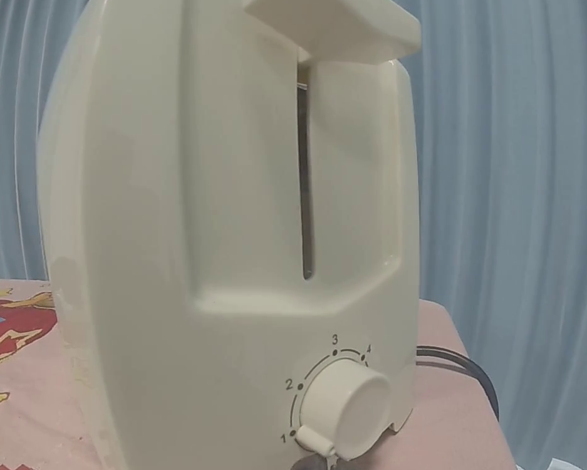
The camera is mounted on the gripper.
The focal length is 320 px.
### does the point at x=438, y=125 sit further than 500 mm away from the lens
Yes.

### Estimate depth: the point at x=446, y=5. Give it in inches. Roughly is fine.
About 29 in.

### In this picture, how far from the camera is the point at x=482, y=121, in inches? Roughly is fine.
I'd say 29 in.

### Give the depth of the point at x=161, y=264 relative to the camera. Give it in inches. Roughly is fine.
Depth: 3 in.

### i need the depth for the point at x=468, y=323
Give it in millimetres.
Roughly 787 mm from the viewpoint.

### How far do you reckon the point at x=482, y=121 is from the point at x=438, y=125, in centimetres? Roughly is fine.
About 12 cm apart.

